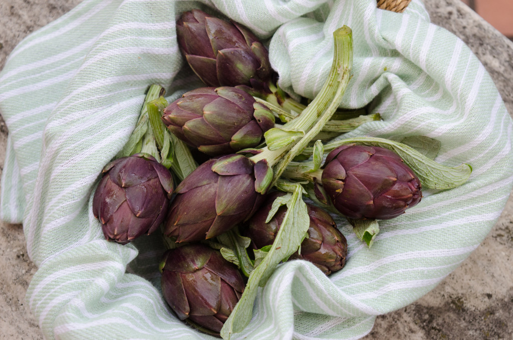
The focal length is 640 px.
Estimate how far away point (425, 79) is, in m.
0.55
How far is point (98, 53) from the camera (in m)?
0.55
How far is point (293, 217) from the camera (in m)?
0.51
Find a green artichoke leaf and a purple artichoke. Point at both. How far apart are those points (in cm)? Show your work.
Green artichoke leaf: pixel (271, 260), depth ≈ 49.9 cm
Purple artichoke: pixel (218, 120), depth ≈ 52.3 cm
Difference across the image ≈ 11.9 cm
Depth difference = 52.3 - 49.9 = 2.4 cm
Straight-line distance = √(difference across the image² + depth difference²) = √(11.9² + 2.4²) = 12.1 cm
